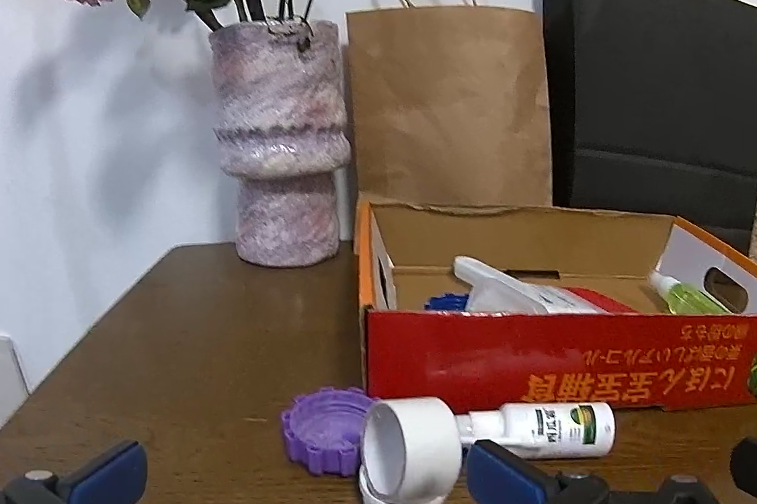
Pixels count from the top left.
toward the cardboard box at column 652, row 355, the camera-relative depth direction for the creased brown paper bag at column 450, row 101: closer
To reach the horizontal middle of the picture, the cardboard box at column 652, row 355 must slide left.
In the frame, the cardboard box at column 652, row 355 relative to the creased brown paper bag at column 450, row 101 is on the right.
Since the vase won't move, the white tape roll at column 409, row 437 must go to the left in the image to meet it.
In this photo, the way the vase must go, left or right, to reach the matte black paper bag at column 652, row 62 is right.
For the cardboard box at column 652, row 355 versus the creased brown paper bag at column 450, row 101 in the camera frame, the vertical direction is down.
